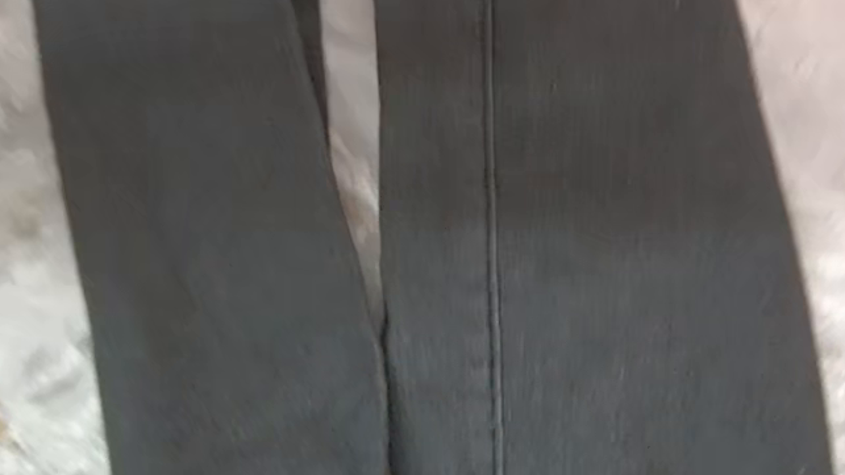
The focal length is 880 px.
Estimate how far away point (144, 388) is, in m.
0.297
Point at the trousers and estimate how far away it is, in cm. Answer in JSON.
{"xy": [573, 413], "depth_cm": 27.2}
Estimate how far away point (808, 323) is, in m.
0.281
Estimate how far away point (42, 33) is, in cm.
34.3
